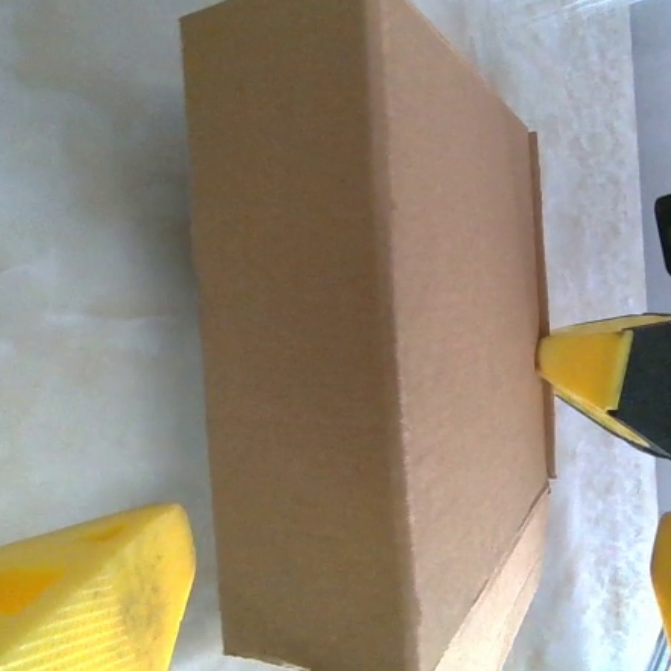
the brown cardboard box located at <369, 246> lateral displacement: 1.1 centimetres to the left.
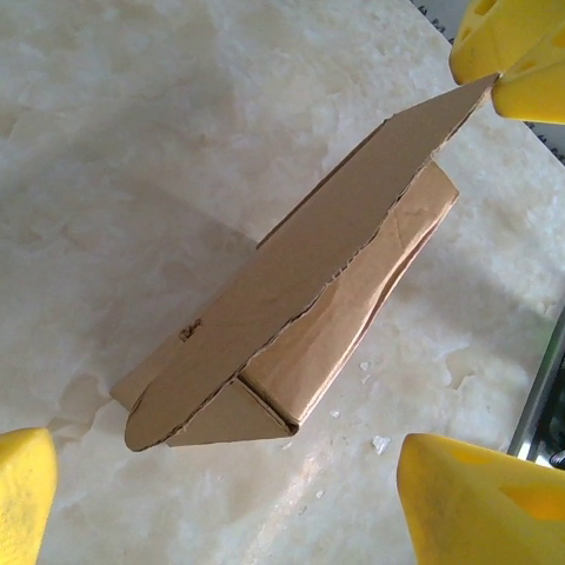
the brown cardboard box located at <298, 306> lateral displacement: 2.0 centimetres to the right.
